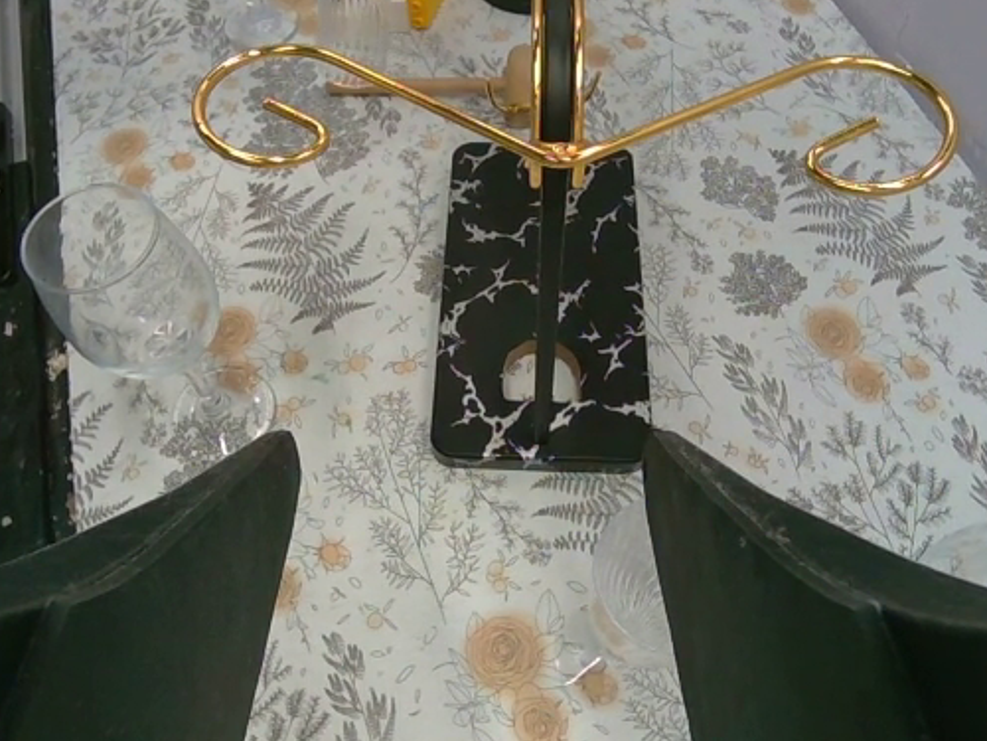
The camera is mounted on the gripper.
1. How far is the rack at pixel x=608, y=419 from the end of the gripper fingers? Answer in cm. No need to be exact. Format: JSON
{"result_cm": 35}
